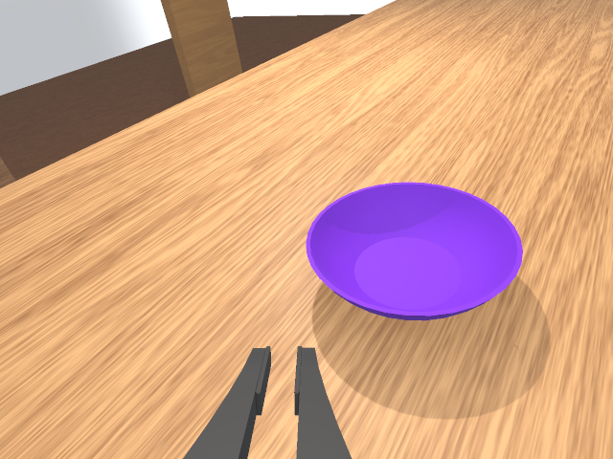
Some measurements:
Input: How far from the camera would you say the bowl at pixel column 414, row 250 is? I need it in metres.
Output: 0.312
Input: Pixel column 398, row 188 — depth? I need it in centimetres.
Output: 33.1
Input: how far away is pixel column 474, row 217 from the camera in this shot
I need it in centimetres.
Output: 30.1
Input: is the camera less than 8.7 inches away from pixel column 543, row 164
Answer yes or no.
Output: No
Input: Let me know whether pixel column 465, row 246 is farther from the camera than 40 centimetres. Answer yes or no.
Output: No
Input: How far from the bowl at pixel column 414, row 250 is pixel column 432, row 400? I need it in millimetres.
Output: 122
